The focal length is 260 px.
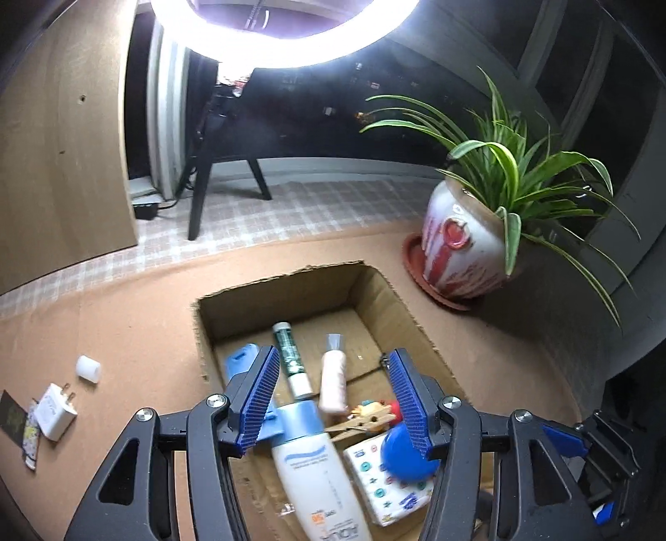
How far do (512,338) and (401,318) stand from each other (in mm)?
244

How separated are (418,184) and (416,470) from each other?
0.607 meters

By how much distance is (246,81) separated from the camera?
21.0cm

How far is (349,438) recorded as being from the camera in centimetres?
17.5

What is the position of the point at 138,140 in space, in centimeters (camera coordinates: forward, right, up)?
(26.2, -30.4, 22.4)

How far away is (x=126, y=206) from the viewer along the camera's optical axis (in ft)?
0.734

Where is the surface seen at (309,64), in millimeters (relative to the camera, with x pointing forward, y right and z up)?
(193, -26, 229)

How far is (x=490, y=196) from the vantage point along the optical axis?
0.237m

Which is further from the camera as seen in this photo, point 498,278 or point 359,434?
point 498,278

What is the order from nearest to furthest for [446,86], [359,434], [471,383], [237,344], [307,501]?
[307,501] → [359,434] → [237,344] → [471,383] → [446,86]

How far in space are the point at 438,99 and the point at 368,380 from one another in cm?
63.7

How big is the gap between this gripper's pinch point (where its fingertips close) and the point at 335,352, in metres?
0.092

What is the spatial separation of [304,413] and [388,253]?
0.849ft

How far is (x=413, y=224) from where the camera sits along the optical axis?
17.27 inches

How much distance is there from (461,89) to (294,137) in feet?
1.549

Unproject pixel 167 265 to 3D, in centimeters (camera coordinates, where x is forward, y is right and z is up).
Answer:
(25.3, -19.4, 2.1)

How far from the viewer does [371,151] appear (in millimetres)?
526

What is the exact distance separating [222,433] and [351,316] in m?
0.214

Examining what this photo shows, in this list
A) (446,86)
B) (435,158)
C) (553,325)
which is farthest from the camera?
(435,158)

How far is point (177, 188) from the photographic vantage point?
33.1cm

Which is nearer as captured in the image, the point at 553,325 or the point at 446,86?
the point at 553,325

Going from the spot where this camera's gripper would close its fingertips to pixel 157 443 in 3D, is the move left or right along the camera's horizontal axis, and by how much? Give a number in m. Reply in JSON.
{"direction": "left", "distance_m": 0.055}

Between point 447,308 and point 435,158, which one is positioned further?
point 435,158

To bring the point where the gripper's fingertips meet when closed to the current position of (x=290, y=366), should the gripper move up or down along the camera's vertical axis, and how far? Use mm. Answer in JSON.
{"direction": "down", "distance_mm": 34}

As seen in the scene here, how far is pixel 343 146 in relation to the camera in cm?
48.7

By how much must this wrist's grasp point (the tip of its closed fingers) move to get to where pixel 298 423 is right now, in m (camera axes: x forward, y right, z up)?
(0.036, -0.026, -0.067)

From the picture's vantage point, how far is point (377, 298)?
0.248 m
